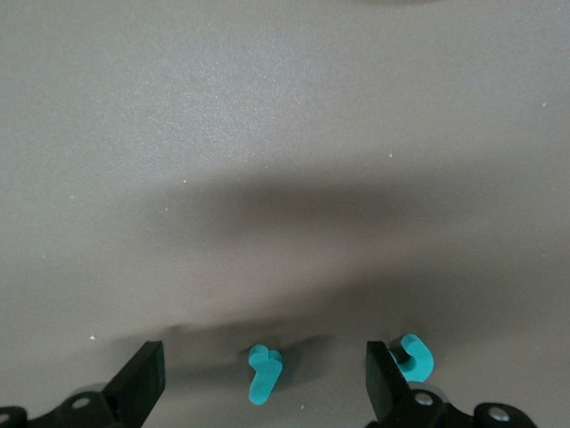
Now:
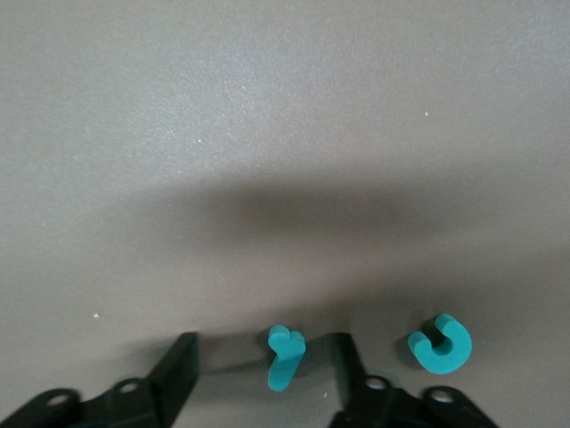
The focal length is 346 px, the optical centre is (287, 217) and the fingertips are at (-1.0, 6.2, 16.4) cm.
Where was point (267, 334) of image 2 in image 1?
[248, 352]
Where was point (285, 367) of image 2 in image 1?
[264, 383]
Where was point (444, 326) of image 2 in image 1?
[409, 346]
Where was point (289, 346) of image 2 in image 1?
[267, 365]
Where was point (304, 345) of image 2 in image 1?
[281, 364]
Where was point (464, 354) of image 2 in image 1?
[426, 371]
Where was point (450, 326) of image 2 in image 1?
[414, 346]
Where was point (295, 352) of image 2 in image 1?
[273, 370]
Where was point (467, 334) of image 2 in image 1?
[429, 354]
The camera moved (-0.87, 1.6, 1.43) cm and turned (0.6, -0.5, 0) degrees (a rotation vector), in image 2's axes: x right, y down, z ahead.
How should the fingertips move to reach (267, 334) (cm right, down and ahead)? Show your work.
In image 1: (248, 352)
Lens distortion: small
Without the rotation = (248, 352) rotated by (-0.6, 0.5, 0) degrees = (251, 356)
Shift in y = 356 − 334 = 22 px
Pixels from centre = 356 − 217 = 139 px
Depth = (focal length × move down − pixels from centre × move ahead) ÷ shift = (346 × 1.6 − 139 × 1.43) ÷ 22 = (553.6 − 198.77) ÷ 22 = 354.83 ÷ 22 = 16.1 cm
Right of the camera = (x − centre x) × depth ÷ focal length = (267 − 287) × 16.1 ÷ 346 = -0.9 cm
Down from the camera = (y − centre y) × depth ÷ focal length = (334 − 217) × 16.1 ÷ 346 = 5.4 cm
Offset = (right, down, depth) − fingertips = (-0.9, 5.4, 16.1) − (-1.0, 6.2, 16.4) = (0.1, -0.8, -0.3) cm
If I closed now, would that point be between the fingertips? yes
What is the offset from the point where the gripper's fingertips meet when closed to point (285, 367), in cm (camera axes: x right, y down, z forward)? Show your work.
In image 1: (264, 383)
Lens distortion: small
Without the rotation = (264, 383) rotated by (-0.6, 0.5, 0) degrees = (267, 387)
Shift in y = 387 − 367 = 20 px
Pixels from centre = 387 − 217 = 170 px
Depth = (focal length × move down − pixels from centre × move ahead) ÷ shift = (346 × 1.6 − 170 × 1.43) ÷ 20 = (553.6 − 243.1) ÷ 20 = 310.5 ÷ 20 = 15.5 cm
Right of the camera = (x − centre x) × depth ÷ focal length = (285 − 287) × 15.5 ÷ 346 = -0.1 cm
Down from the camera = (y − centre y) × depth ÷ focal length = (367 − 217) × 15.5 ÷ 346 = 6.7 cm
Offset = (right, down, depth) − fingertips = (-0.1, 6.7, 15.5) − (-1.0, 6.2, 16.4) = (0.9, 0.5, -0.9) cm
If I closed now, would that point be between the fingertips? yes
